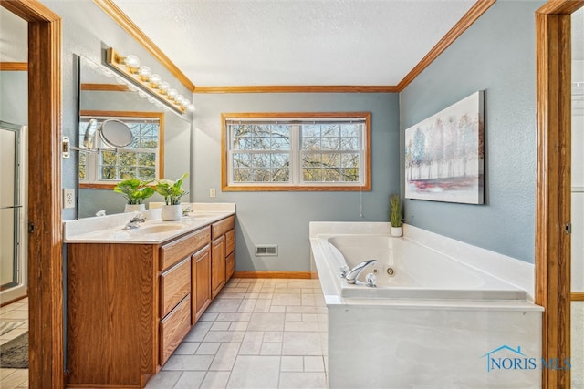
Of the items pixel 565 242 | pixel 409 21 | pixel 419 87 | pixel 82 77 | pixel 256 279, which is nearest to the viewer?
pixel 565 242

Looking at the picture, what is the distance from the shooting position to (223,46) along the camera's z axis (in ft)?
7.82

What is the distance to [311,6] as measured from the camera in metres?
1.88

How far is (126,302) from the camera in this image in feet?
5.04

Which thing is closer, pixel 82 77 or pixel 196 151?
pixel 82 77

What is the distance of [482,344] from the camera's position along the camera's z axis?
137 cm

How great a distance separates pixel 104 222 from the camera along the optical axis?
1898mm

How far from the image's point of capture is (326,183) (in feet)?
11.2

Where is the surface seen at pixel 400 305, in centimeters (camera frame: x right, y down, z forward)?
(54, 56, 140)

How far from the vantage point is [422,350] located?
4.52 ft

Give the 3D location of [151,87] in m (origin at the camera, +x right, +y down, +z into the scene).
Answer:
(-1.25, -0.94, 2.46)

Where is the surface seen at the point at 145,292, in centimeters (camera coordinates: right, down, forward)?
(-81, 54, 154)

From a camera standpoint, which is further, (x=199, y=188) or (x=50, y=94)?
(x=199, y=188)

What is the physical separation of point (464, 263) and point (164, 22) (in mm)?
2838

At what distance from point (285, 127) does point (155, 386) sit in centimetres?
276

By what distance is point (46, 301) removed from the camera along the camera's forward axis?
144 centimetres

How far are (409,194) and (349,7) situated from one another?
1913 millimetres

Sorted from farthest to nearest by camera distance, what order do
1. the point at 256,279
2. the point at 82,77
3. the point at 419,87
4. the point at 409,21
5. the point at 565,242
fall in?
the point at 256,279 → the point at 419,87 → the point at 409,21 → the point at 82,77 → the point at 565,242

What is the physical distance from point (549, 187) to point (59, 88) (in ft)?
8.55

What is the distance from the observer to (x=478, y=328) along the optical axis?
54.3 inches

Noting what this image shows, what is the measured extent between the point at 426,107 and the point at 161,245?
256 centimetres

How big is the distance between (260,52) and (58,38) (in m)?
1.45

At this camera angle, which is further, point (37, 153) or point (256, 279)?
point (256, 279)
